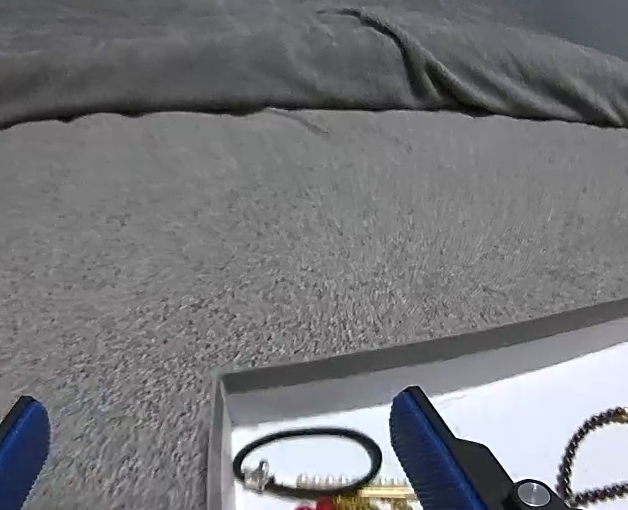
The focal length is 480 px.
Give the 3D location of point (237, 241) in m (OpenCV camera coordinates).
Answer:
(-0.054, -0.009, 0.336)

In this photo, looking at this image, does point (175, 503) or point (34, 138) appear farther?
point (34, 138)

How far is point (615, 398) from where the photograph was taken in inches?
8.48

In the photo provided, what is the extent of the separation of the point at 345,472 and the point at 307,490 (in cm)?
2.0

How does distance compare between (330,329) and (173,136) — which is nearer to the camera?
(330,329)

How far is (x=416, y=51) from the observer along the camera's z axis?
1.951 ft

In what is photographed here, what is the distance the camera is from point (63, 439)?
18.6 cm

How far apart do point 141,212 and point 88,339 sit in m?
0.15

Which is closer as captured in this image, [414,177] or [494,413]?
[494,413]

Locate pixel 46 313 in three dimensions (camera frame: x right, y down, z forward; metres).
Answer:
(-0.162, 0.035, 0.258)

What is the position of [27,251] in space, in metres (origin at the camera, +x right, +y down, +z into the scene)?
(-0.212, -0.004, 0.310)

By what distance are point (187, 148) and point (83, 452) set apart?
14.16 inches

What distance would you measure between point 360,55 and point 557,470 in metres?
0.55

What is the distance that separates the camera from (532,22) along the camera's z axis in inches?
84.92

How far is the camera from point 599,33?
1726mm

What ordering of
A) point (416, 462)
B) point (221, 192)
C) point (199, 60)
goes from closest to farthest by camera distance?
point (416, 462) → point (221, 192) → point (199, 60)

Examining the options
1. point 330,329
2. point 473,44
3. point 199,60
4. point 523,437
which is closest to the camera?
point 523,437

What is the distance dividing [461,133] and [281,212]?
292 mm

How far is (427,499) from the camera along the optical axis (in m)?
0.09

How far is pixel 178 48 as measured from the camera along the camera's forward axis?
1.912ft

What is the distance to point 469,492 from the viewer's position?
0.08 m

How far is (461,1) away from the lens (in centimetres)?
116.5

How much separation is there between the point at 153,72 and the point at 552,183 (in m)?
0.50
